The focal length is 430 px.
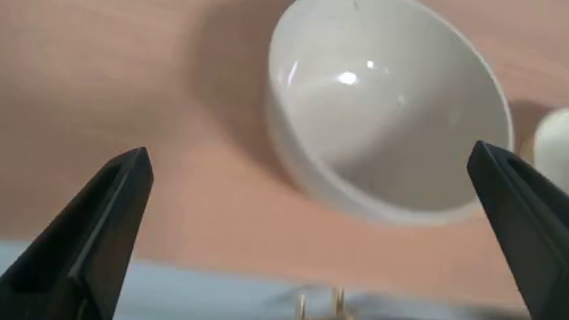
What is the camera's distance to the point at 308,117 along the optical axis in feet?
0.899

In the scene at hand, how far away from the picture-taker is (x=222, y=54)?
0.282m

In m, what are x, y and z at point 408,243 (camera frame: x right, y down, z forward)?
(0.079, 0.054, 0.276)

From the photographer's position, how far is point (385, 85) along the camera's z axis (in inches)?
11.24

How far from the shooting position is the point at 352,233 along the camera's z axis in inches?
10.50

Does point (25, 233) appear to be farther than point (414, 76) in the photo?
No

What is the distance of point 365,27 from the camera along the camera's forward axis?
0.261 m

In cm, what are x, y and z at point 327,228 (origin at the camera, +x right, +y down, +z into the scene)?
(2.6, 4.2, 26.3)

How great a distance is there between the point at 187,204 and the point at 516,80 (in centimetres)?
29.4

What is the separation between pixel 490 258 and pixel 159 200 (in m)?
0.221

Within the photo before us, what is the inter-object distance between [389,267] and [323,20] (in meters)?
0.153

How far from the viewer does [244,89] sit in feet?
0.910

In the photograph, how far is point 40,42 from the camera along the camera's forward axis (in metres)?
0.247

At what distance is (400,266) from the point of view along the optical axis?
10.55 inches

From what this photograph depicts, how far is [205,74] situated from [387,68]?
0.115m
